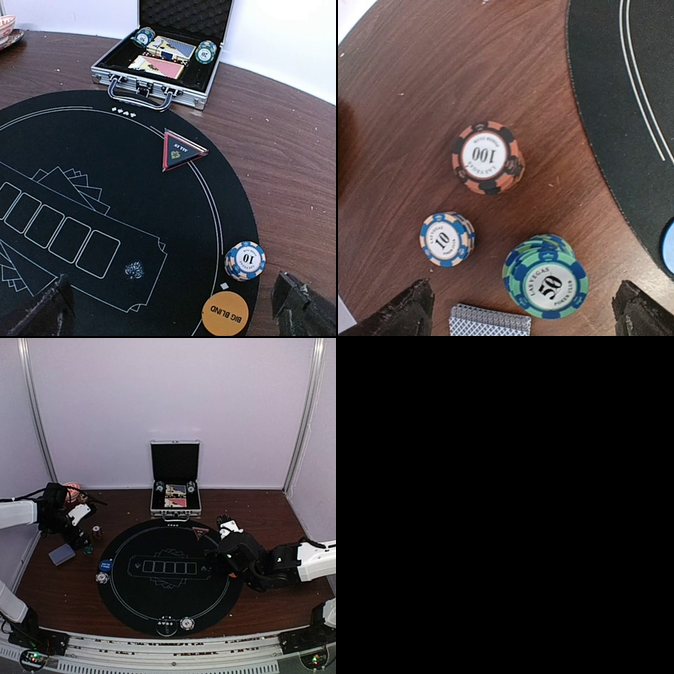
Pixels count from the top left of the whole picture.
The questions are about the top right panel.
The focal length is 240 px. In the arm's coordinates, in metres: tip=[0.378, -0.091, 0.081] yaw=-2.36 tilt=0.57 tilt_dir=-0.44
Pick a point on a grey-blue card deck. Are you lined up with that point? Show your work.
Grey-blue card deck: pixel (490, 322)
Going straight down, the gripper lands at: (532, 281)
Offset right in the image ~ -0.036 m
Offset up in the image ~ -0.049 m
Image right, in the arm's axes = (cos(yaw), sin(yaw)) = (cos(-2.36), sin(-2.36)) = (-0.710, -0.704)
Image up, in the arm's axes = (-sin(yaw), cos(yaw)) = (0.704, -0.710)
Move = offset right * image right + offset up * image up = -0.036 * (-0.710, -0.704) + (-0.049) * (0.704, -0.710) = (-0.009, 0.060) m
Target = tip + move = (0.378, -0.091) + (-0.009, 0.060) = (0.369, -0.031) m
Length of the move = sqrt((-0.009)**2 + 0.060**2) = 0.061 m
Lined up (within 0.02 m)? 0.061 >= 0.02, so no
